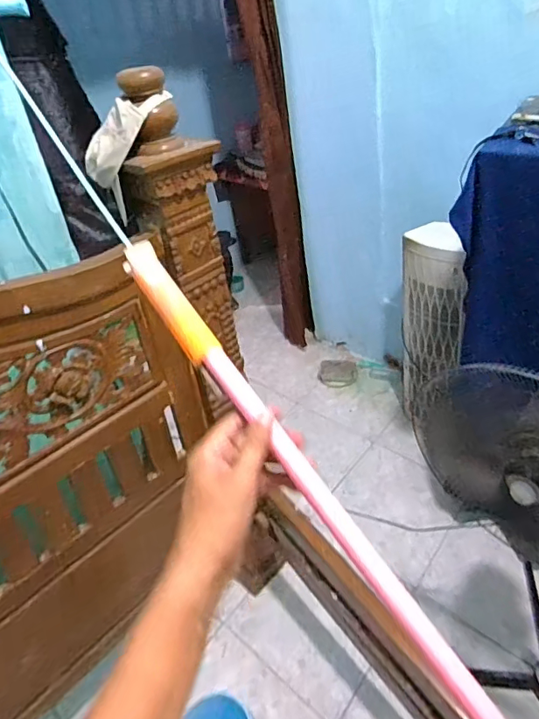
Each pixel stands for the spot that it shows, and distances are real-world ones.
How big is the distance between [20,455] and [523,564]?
1.427 m

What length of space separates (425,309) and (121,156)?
1.168 m

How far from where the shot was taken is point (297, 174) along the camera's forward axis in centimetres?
204.9

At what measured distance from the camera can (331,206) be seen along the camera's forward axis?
205.9cm

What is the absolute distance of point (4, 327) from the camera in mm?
888

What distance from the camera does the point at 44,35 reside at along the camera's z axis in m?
1.811

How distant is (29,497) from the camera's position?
1.120 metres

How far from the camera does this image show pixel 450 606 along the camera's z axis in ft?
4.903

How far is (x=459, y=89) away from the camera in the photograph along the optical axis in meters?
1.470

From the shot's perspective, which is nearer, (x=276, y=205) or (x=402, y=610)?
(x=402, y=610)

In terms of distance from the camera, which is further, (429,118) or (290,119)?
(290,119)

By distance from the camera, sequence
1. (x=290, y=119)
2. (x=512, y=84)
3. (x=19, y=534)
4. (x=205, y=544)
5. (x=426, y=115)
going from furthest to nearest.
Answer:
(x=290, y=119), (x=426, y=115), (x=512, y=84), (x=19, y=534), (x=205, y=544)

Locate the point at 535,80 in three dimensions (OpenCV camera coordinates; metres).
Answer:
(0.804, -0.840, 1.285)

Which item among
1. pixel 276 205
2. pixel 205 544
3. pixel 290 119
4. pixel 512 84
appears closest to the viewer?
pixel 205 544

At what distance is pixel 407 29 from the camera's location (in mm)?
1433

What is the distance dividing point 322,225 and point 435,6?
0.990 meters

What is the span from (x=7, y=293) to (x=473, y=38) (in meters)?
1.464

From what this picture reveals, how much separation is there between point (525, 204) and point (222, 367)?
91.5cm

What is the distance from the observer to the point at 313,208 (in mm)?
2121

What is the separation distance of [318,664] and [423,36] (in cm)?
186.7

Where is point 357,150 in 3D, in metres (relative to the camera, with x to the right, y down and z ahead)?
(0.351, -0.841, 1.818)

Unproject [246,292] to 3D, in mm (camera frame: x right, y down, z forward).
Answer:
(-121, -419, 2866)

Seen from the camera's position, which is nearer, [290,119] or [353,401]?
[290,119]
